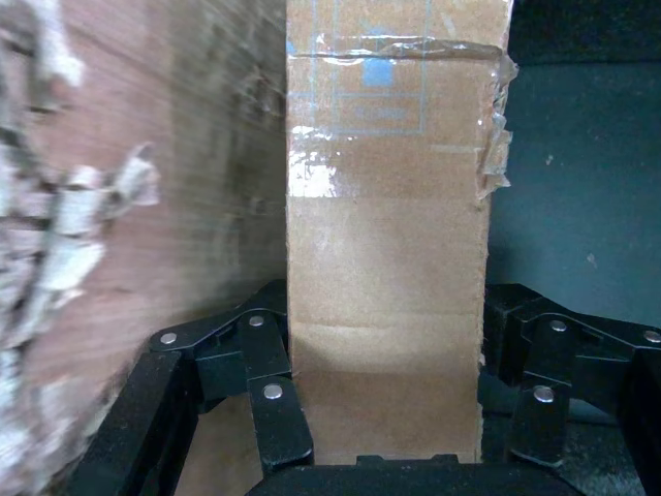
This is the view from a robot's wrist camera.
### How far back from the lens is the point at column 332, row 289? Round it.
11 cm

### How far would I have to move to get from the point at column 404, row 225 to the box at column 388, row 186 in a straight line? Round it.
1 cm

